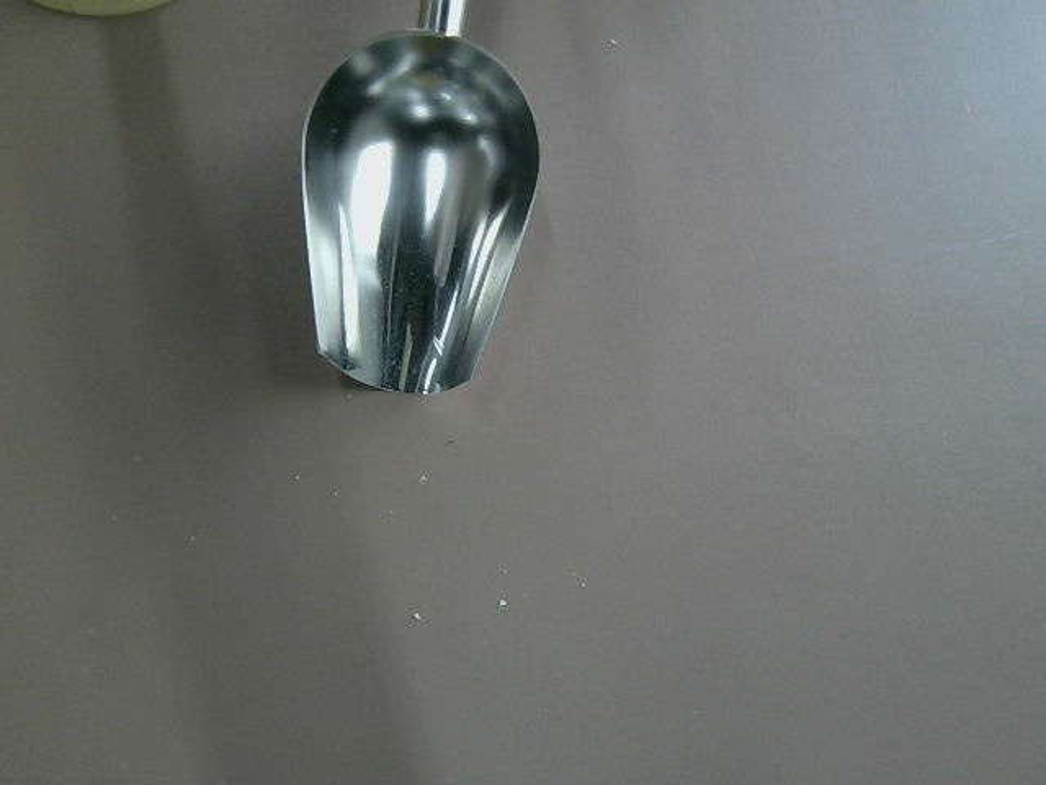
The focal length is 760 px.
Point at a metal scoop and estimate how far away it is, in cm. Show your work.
Position in the image: (419, 151)
Edges: (304, 197), (531, 197)
Apparent size = 531 - 304 = 227 px
True size ≈ 9.4 cm
Distance from the camera = focal length × true size / apparent size = 760 × 9.4 / 227 = 31.5 cm
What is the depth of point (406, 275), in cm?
32.6
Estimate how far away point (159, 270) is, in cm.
34.3
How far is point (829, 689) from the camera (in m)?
0.36
